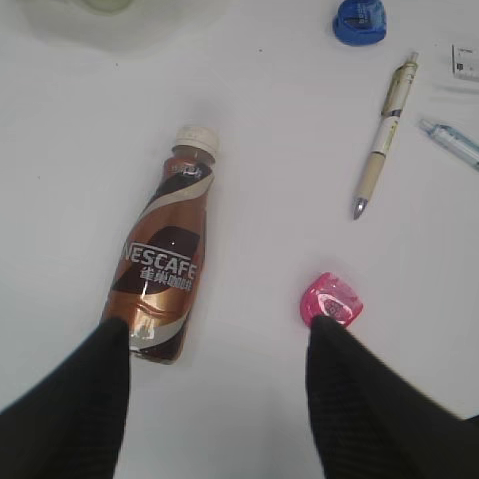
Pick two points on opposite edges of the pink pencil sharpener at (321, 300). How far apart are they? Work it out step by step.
Actual size: about 3.6 cm
Edges: (308, 287), (347, 325)
Size in the image = sqrt((347 - 308)^2 + (325 - 287)^2) = 54 px
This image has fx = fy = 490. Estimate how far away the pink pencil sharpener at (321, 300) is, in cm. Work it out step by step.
Depth = focal length * actual size / size in the image = 490 * 3.6 / 54 = 32.7 cm
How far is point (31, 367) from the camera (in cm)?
35.2
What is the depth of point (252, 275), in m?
0.367
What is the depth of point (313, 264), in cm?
36.9
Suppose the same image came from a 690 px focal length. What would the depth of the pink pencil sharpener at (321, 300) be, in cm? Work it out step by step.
Depth = focal length * actual size / size in the image = 690 * 3.6 / 54 = 46.0 cm
